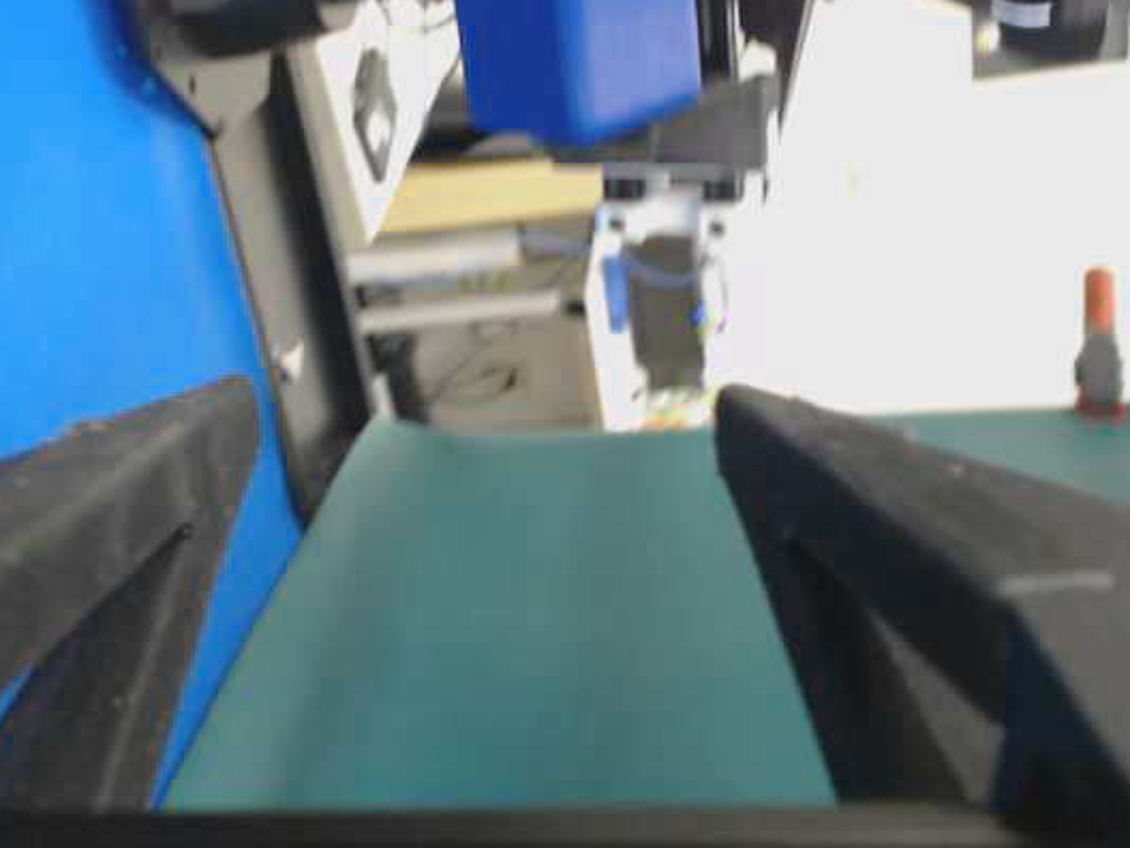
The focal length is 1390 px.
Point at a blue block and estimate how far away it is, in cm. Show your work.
Position in the image: (576, 22)
Opposite edges: (462, 51), (695, 19)
Apparent span = sqrt((695 - 462)^2 + (51 - 19)^2) = 235 px
Real span: about 5.1 cm
Depth = focal length * real span / apparent span = 1390 * 5.1 / 235 = 30.2 cm
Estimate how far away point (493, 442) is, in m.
0.984
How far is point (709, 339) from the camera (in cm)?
267.2
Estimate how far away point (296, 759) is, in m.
0.704
